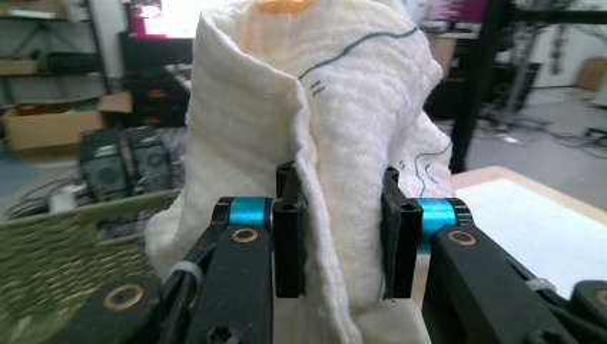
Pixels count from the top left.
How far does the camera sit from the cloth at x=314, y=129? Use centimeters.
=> 10 cm
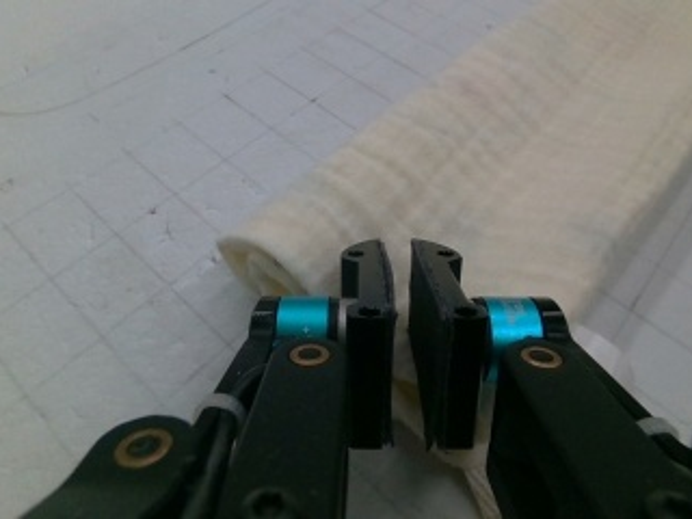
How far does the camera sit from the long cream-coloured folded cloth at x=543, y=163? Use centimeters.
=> 15 cm
